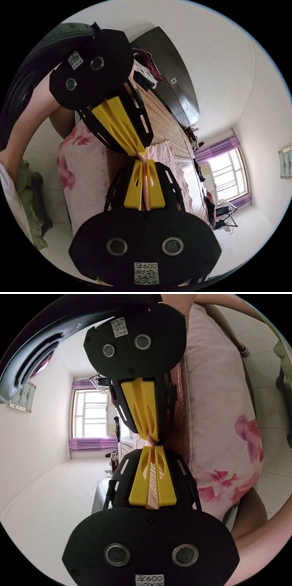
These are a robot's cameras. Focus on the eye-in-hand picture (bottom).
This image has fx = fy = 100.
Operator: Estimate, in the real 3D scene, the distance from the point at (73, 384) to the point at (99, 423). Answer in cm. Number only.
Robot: 356.0
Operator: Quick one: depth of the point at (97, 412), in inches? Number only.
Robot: 252.1
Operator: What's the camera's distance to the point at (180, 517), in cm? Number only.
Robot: 4.3
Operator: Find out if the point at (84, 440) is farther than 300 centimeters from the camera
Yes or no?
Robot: yes
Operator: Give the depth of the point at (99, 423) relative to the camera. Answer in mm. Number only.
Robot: 6533
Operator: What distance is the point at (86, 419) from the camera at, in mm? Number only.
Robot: 6082
